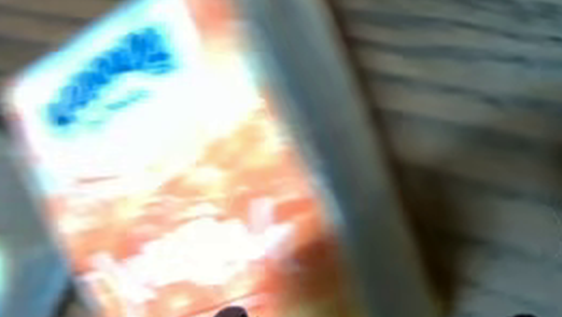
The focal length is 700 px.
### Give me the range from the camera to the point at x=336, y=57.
Maybe 12.0 centimeters.

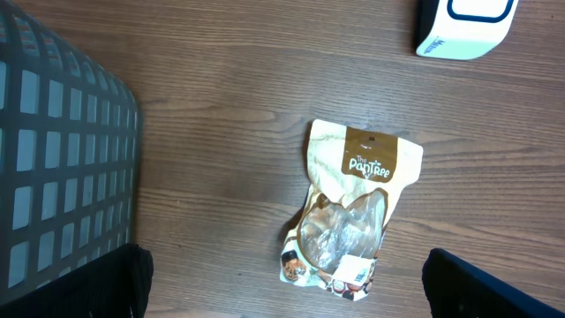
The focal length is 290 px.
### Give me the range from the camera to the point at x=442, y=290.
Maybe 8.5 centimeters.

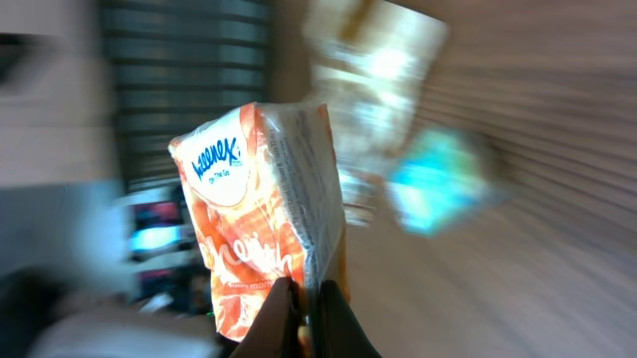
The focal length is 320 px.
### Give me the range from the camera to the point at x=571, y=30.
Maybe 16.0 centimeters.

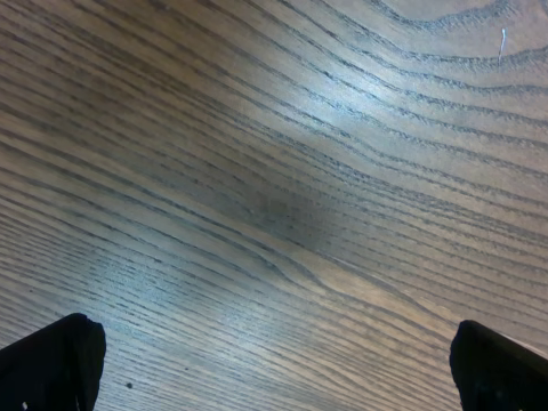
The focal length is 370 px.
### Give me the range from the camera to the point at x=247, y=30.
Maybe 13.5 centimeters.

